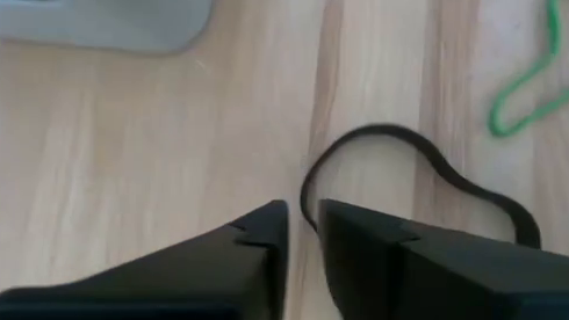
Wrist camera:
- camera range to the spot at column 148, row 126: 18.5 centimeters
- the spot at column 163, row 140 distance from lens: 18.4 centimeters
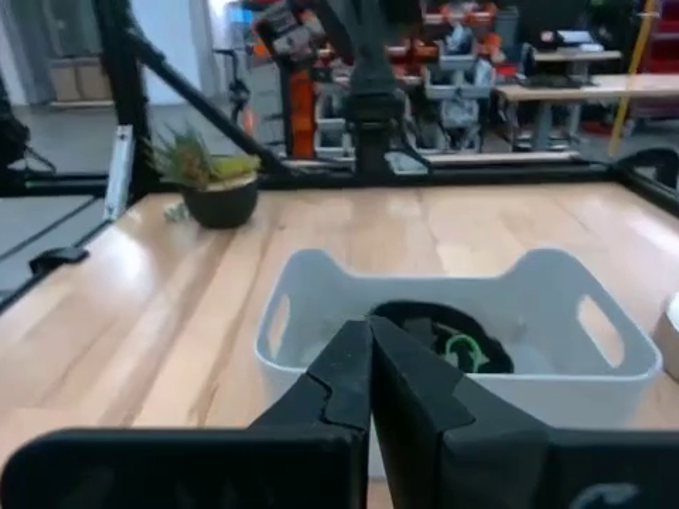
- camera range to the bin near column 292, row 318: 31.3 centimeters
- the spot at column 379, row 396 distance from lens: 8.8 centimeters
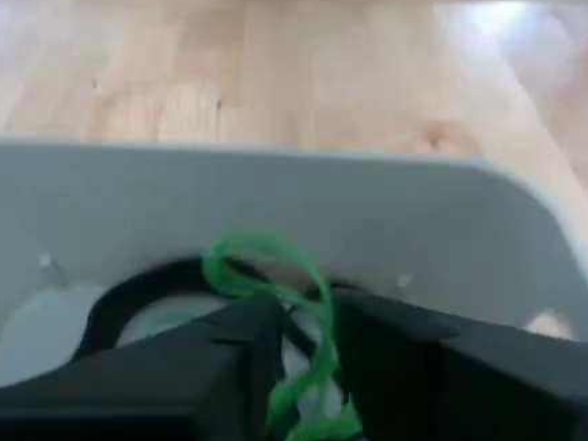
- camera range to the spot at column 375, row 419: 8.1 centimeters
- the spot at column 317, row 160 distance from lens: 13.4 centimeters
